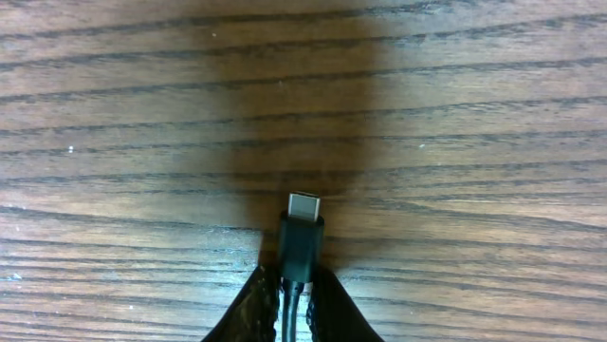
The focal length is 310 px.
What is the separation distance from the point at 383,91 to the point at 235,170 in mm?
44

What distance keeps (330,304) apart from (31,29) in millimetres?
95

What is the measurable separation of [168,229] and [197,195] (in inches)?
0.61

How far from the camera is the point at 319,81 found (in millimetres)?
75

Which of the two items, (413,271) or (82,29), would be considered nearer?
(82,29)

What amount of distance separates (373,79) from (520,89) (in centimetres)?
3.6

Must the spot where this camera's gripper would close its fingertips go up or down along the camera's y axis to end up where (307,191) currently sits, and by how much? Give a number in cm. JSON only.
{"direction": "up", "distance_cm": 2.9}

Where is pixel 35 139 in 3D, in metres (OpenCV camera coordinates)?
(-0.071, -0.008, 0.082)

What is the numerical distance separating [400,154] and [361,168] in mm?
11

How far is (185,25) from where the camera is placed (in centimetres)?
7.1

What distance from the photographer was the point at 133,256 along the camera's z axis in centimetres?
9.6

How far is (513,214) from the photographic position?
3.44 inches

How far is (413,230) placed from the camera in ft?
0.295

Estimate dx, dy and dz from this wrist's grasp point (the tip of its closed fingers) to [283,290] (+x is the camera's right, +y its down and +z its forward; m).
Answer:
(-0.005, 0.002, 0.000)

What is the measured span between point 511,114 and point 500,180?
0.018 metres

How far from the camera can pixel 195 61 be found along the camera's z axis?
0.241ft

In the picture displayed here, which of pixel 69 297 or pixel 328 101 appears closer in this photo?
pixel 328 101

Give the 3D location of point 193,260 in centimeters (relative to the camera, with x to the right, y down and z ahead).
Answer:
(-3.4, 2.8, 9.6)

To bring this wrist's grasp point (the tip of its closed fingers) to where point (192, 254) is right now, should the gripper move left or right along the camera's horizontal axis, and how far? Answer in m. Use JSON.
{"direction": "left", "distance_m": 0.033}

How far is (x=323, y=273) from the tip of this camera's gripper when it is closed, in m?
0.012

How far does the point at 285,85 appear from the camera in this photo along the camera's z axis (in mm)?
75

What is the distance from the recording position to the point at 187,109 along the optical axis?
0.078 metres

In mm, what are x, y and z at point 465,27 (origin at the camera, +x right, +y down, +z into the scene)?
(38, -33, 70)

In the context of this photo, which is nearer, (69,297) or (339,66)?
(339,66)

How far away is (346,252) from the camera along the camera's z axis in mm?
93
